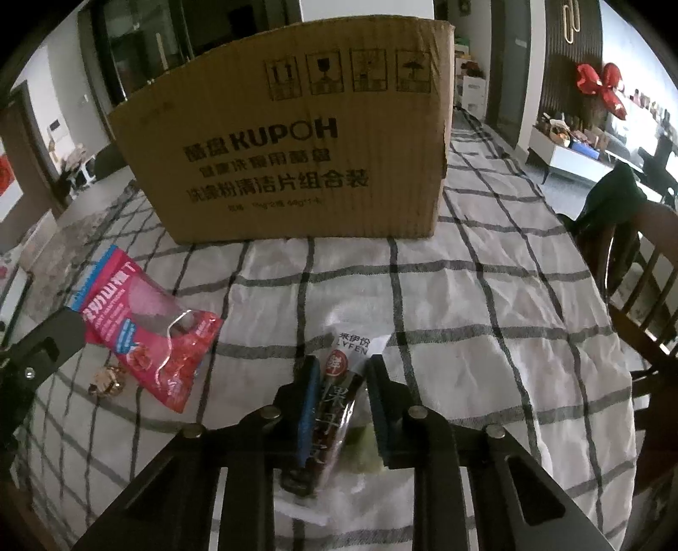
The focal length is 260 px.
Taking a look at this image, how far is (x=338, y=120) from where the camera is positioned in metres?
0.117

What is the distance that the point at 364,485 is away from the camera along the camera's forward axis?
0.316 ft

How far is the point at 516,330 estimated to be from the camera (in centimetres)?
13.3

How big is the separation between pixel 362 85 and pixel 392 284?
0.119 meters

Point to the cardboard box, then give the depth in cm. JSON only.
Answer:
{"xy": [293, 140], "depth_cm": 12.9}

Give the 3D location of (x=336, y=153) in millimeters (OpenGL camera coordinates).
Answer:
(-4, 79, -134)

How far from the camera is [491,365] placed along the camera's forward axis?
0.406 ft

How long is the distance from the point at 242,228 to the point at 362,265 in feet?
0.327

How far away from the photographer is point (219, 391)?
131mm

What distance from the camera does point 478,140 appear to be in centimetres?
30.5

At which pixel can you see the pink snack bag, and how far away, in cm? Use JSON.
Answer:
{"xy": [144, 322], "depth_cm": 9.3}

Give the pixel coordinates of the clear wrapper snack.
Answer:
(339, 382)

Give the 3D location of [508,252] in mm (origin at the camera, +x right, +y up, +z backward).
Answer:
(127, 30, -171)

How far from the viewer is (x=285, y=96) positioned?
10.5 cm

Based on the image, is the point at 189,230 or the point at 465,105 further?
the point at 465,105

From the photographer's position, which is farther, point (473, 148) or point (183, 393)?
point (473, 148)

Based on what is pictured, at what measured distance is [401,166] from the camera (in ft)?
0.447

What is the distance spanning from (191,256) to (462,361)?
227mm

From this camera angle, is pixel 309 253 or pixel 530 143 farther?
pixel 530 143

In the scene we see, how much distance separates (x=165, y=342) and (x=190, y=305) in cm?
8.2
